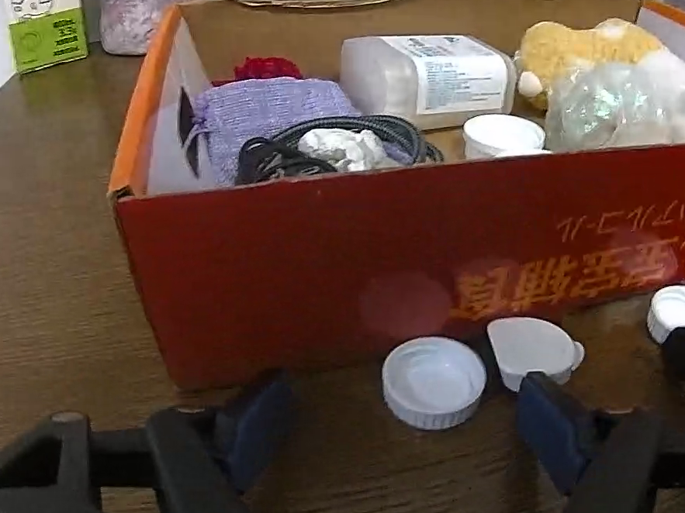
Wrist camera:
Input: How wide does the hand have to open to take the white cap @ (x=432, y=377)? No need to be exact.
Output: 3 centimeters
